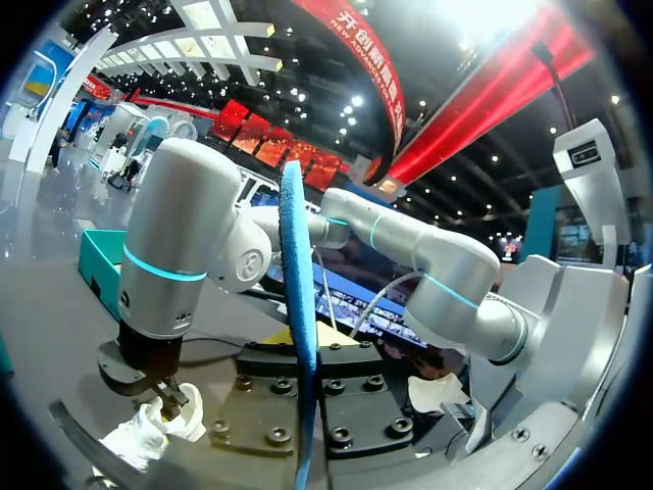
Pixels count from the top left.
Of pixel (240, 113) and pixel (456, 291), the camera is closer to pixel (456, 291).
The distance of pixel (320, 155) from pixel (182, 167) is about 23.4 feet.
Measured point to point, pixel (435, 197) and pixel (240, 113) are 23.4 feet apart.
The camera is separated from pixel (182, 167) by 0.4 feet.
Pixel (410, 394) sits 4.6 feet from the camera.
